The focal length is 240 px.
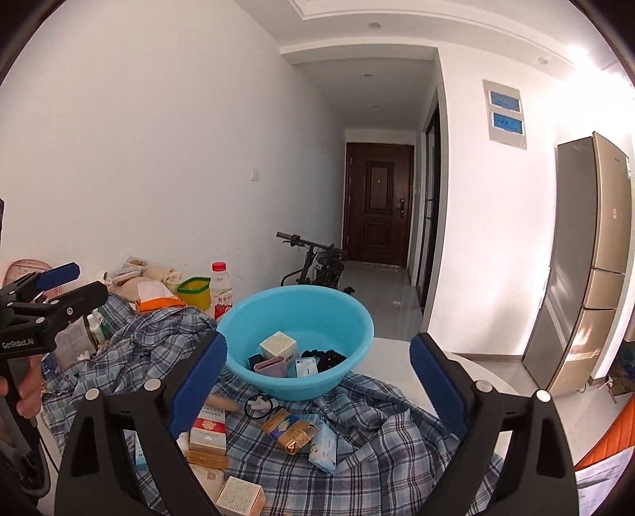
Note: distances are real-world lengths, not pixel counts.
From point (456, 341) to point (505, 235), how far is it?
86.8 cm

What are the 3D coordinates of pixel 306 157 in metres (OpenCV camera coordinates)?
(-0.107, -1.097, 2.289)

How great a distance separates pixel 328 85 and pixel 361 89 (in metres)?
0.405

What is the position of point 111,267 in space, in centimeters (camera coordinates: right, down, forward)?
(-74.2, 0.4, 65.2)

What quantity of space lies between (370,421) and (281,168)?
1864 millimetres

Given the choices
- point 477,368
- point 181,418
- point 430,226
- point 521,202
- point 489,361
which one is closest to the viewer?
point 181,418

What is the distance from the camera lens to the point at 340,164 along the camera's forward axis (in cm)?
360.0

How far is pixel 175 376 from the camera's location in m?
0.073

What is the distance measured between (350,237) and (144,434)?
434.4cm

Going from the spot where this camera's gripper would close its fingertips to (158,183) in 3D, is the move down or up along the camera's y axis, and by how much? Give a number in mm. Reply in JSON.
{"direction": "up", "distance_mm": 381}

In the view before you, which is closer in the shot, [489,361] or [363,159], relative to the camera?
[489,361]

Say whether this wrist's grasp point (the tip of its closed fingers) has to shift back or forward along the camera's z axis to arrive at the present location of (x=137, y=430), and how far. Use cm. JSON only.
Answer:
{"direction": "back", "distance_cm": 8.4}

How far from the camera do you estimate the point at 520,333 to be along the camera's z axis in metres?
1.377

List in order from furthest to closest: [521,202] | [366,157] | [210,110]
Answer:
[366,157], [521,202], [210,110]

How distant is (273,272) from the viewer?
1.886m

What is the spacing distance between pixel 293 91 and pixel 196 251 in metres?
1.740

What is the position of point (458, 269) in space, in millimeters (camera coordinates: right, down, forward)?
(981, 21, 1496)

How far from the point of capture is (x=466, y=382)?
2.83 inches

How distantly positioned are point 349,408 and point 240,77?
1712mm

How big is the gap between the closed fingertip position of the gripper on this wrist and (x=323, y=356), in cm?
38.1

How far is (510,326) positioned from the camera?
141.1 cm

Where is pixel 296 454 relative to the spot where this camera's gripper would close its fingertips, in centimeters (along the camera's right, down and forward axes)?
(-3.3, 25.4, 16.7)

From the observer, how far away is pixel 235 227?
139.0 centimetres

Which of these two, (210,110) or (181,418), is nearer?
(181,418)

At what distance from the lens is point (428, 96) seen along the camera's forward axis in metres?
2.222

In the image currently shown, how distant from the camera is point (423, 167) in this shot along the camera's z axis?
10.093 feet

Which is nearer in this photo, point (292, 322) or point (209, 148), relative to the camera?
point (292, 322)
